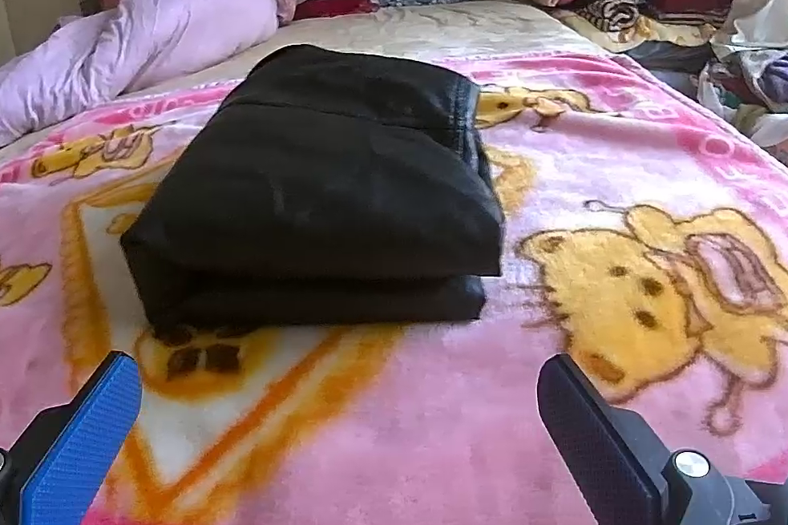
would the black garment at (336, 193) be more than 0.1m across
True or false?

true

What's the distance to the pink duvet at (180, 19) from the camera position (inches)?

41in

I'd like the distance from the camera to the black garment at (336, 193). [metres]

0.26m

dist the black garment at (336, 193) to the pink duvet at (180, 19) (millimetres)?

976mm

